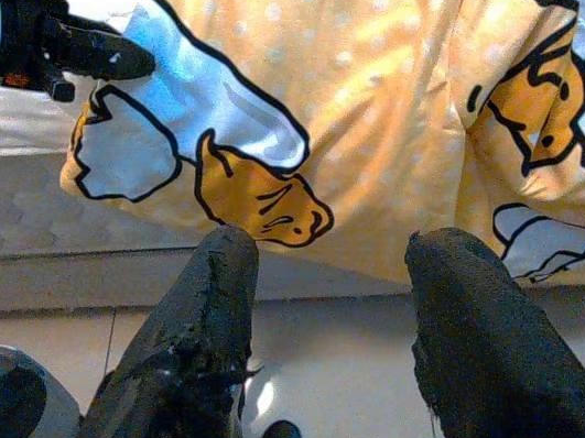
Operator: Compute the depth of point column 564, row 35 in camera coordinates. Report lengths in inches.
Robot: 11.1
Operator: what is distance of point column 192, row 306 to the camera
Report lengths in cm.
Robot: 6.9
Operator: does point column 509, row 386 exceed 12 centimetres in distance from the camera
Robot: no
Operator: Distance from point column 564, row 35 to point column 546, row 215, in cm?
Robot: 19.0
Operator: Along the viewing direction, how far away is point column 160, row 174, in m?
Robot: 0.395
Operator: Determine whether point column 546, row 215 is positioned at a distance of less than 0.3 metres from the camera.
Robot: no
